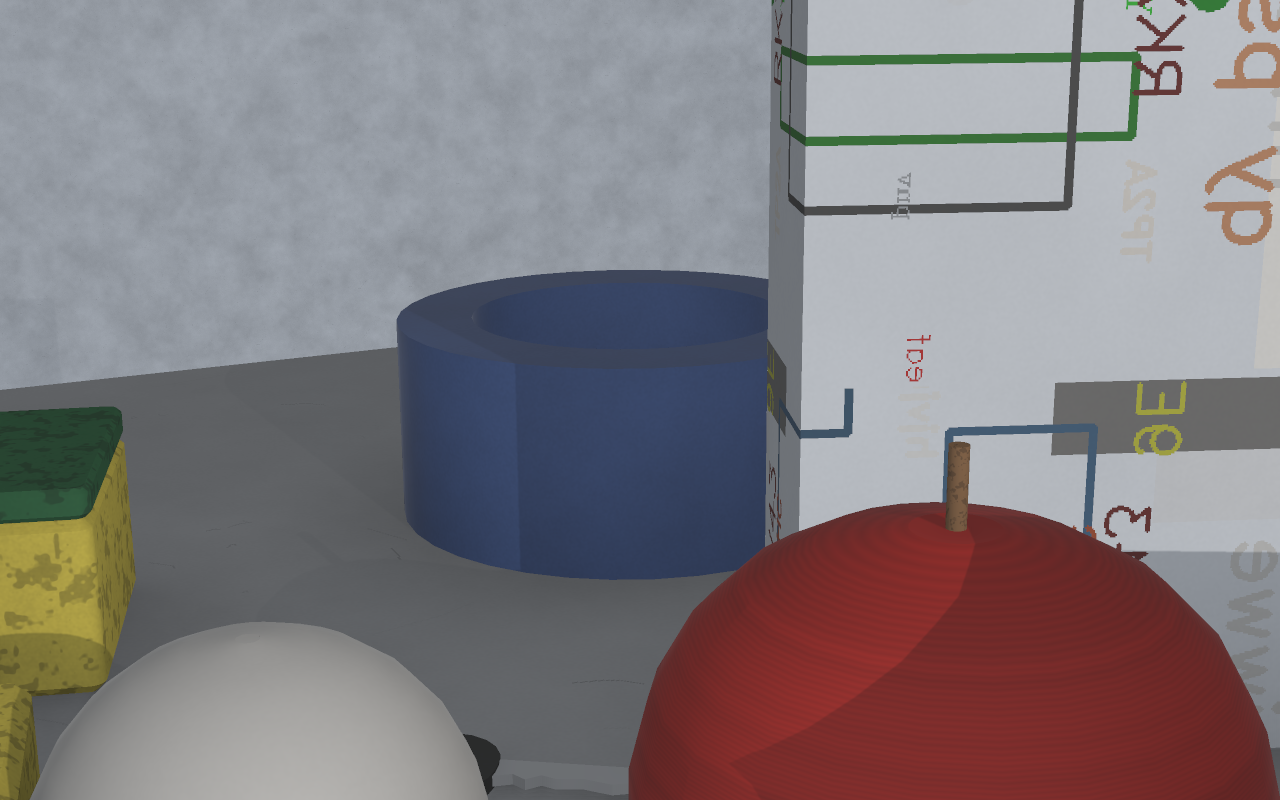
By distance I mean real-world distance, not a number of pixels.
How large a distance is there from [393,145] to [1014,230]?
2.626 metres

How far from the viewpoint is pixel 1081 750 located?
0.182m

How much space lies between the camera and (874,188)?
27.8 cm

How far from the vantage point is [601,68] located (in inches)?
113.47

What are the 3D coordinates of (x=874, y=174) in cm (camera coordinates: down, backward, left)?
(-3.5, -27.7, -3.7)

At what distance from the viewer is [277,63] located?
9.083ft

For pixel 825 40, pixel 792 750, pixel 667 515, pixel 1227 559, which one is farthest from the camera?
pixel 667 515

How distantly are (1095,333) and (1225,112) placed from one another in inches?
1.57

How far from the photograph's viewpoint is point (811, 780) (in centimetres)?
18.6

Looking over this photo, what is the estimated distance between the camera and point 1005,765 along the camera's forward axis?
7.12 inches

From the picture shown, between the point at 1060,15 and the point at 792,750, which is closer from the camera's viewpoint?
the point at 792,750

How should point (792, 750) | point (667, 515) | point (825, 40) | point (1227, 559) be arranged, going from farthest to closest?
point (667, 515) > point (1227, 559) > point (825, 40) > point (792, 750)

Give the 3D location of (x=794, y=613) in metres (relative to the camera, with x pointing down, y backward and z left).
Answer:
(0.024, -0.198, -0.017)

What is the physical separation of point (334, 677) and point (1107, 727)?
0.289 ft

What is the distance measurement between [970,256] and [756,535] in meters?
0.131

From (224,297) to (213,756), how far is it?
2.723 m

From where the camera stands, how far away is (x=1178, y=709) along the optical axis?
7.45 inches

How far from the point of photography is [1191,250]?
0.933ft

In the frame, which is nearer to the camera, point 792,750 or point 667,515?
point 792,750

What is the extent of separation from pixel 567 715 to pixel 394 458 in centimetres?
17.1

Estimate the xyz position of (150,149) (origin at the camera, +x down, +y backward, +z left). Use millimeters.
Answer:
(-389, -2759, 760)

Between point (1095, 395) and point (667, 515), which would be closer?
point (1095, 395)

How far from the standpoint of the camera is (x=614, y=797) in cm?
29.5
